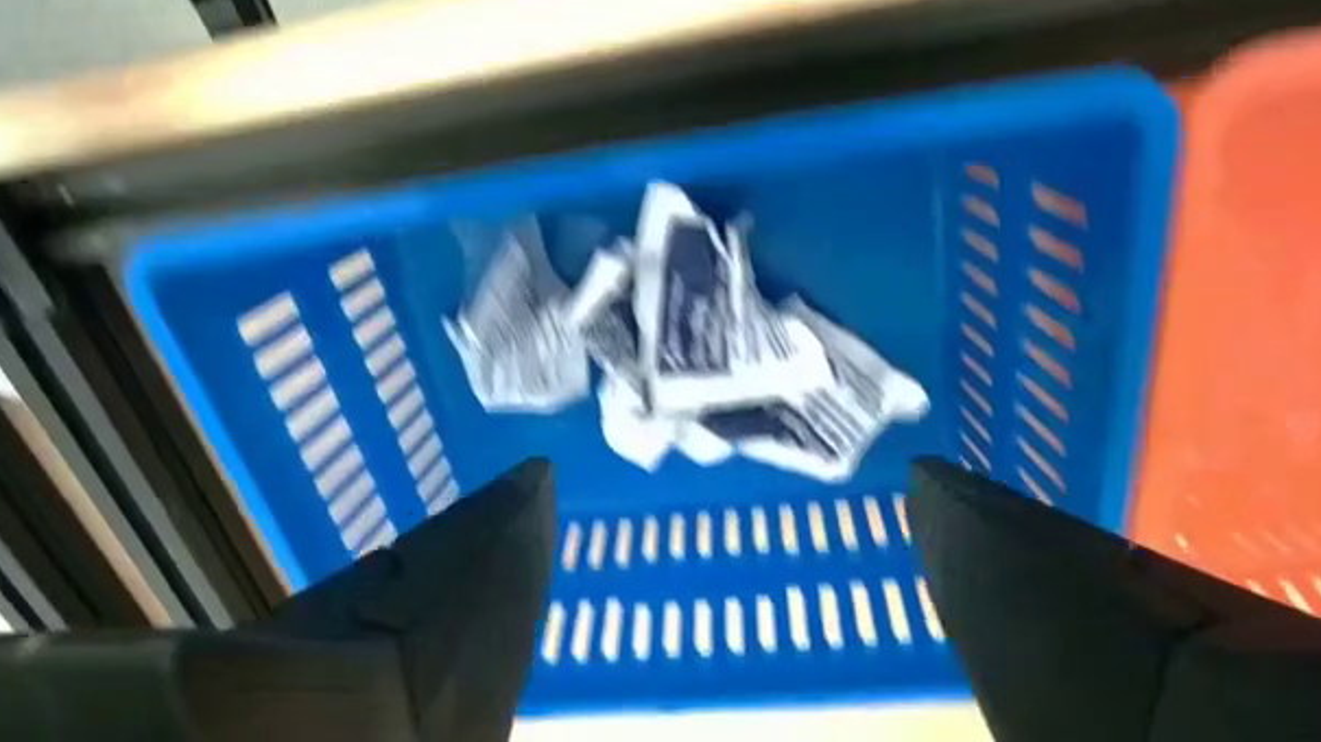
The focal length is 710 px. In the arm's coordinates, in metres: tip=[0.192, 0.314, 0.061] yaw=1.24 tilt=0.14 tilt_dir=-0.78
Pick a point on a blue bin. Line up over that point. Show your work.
Blue bin: at (680, 393)
Going straight down, the gripper lands at: (724, 335)
Offset right in the picture: about -0.010 m
Offset up in the picture: about -0.012 m
Picture right, in the arm's axes = (cos(yaw), sin(yaw)) = (cos(1.24), sin(1.24)) = (0.325, 0.946)
Picture up, in the arm's axes = (-sin(yaw), cos(yaw)) = (-0.946, 0.325)
Move = offset right * picture right + offset up * picture up = -0.010 * (0.325, 0.946) + (-0.012) * (-0.946, 0.325) = (0.008, -0.013) m
Target = tip + move = (0.192, 0.314) + (0.008, -0.013) = (0.200, 0.301) m
Length of the move = sqrt(0.008^2 + (-0.013)^2) = 0.015 m
Lined up before the move (within 0.02 m)? 0.015 < 0.02, so yes
